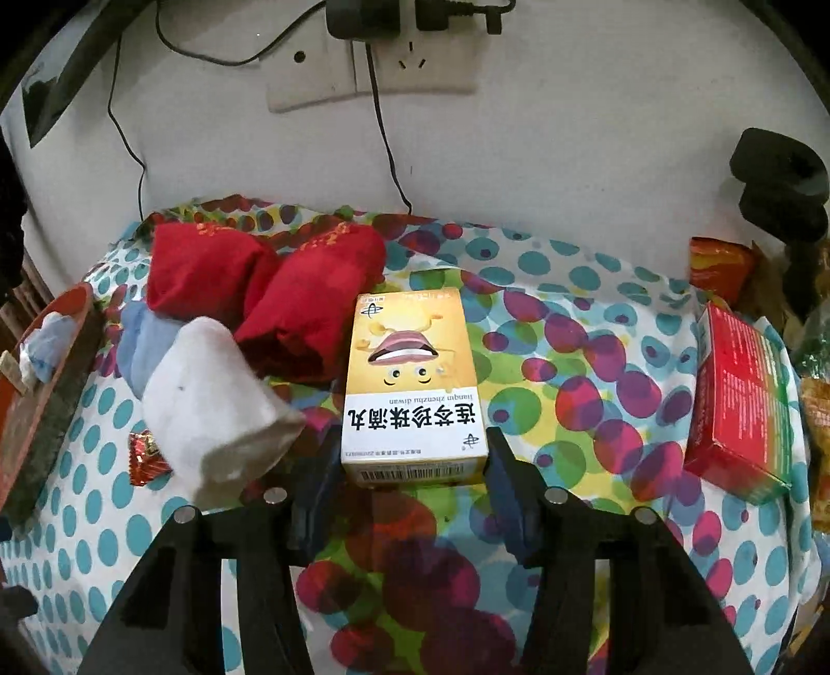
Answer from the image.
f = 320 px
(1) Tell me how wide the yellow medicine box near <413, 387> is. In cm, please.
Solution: 4.9 centimetres
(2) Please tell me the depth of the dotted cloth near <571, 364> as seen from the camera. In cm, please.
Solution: 15.1 centimetres
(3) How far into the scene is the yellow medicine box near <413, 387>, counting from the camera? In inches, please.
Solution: 4.6 inches
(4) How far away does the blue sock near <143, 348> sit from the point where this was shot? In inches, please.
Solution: 5.1 inches
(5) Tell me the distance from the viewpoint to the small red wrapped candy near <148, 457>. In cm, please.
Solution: 11.4 centimetres
